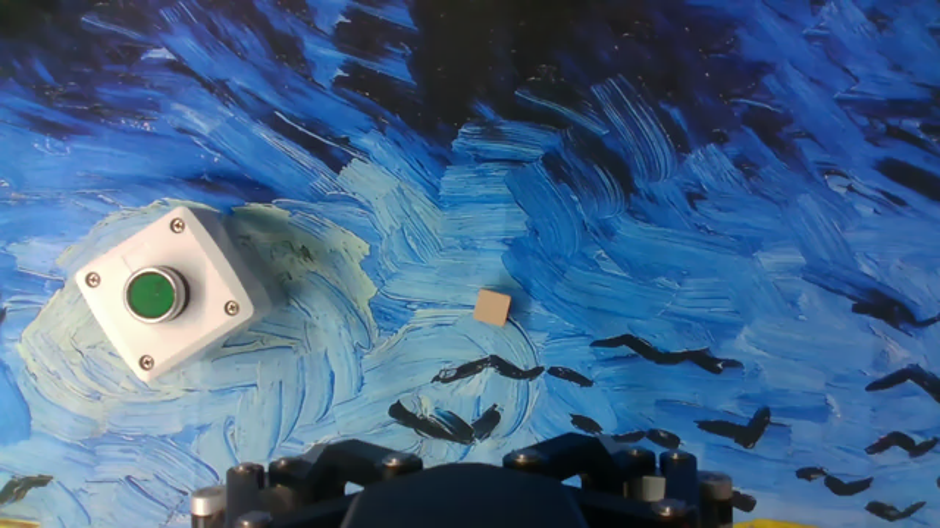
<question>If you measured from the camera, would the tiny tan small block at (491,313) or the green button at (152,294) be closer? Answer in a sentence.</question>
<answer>That's the green button.</answer>
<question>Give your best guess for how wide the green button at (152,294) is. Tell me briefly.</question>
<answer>0.9 inches, roughly.</answer>
